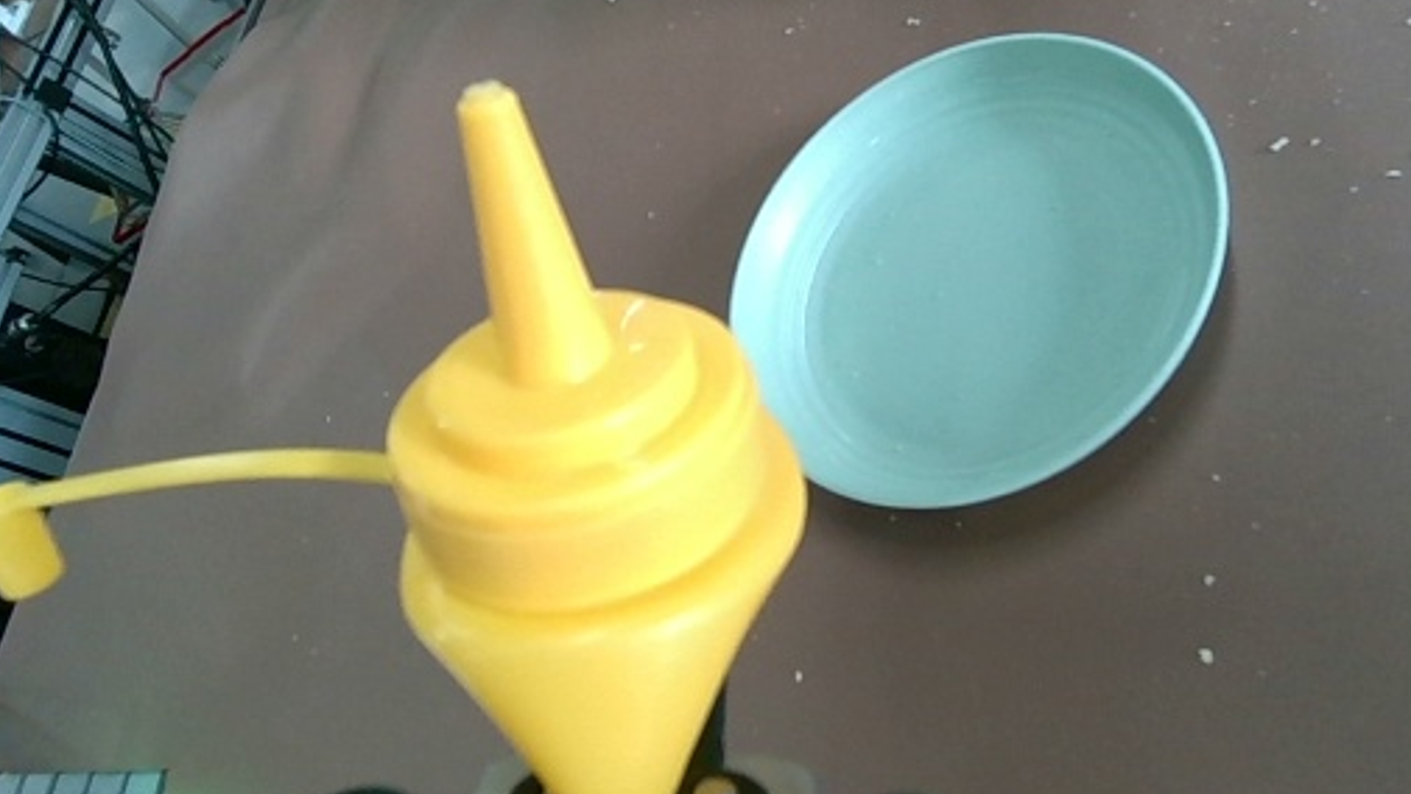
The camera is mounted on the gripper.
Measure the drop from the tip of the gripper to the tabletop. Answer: 8.3 in
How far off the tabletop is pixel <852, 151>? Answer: 0.7 in
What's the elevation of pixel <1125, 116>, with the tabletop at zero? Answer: 0.6 in
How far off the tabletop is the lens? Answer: 13.7 in
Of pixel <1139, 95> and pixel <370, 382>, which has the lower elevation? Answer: Pixel <370, 382>
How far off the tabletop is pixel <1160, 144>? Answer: 0.6 in
